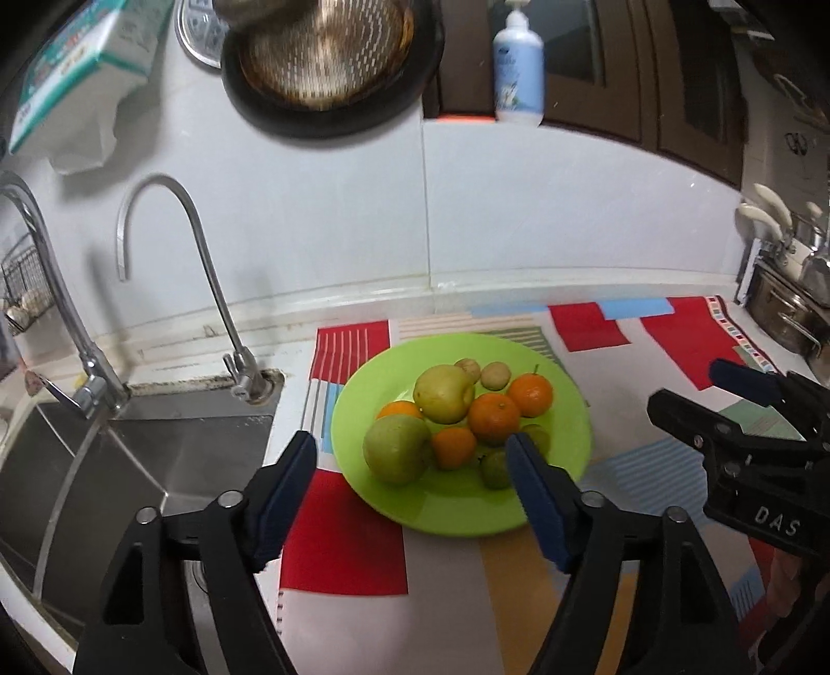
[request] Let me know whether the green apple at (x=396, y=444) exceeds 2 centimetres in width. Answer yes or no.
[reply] yes
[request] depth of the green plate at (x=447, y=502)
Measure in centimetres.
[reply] 20.2 centimetres
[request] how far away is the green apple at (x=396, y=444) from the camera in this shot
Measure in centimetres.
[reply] 19.7 centimetres
